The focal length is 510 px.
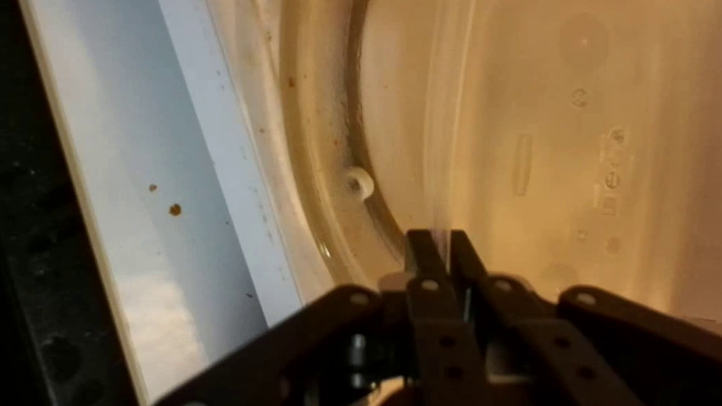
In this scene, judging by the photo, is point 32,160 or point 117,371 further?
point 117,371

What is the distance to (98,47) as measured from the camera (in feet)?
0.705

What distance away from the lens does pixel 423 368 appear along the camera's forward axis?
0.295 feet

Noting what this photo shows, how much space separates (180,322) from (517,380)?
19.2cm

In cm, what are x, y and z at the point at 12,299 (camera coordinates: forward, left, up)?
(25.9, 18.3, -5.1)

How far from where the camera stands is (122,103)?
223mm

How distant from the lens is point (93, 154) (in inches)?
8.52

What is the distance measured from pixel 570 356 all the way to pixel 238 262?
0.201 m

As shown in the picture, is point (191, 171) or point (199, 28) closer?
point (199, 28)

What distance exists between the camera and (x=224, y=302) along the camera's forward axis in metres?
0.262

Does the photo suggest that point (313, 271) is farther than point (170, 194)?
No

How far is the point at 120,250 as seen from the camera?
22.6cm

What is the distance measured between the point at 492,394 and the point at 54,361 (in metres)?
0.275

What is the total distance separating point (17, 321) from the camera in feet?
0.854

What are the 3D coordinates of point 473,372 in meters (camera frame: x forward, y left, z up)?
(0.089, -0.020, -0.030)

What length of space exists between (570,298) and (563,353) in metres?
0.030

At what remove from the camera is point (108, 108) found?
0.219 m

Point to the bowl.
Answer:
(547, 118)
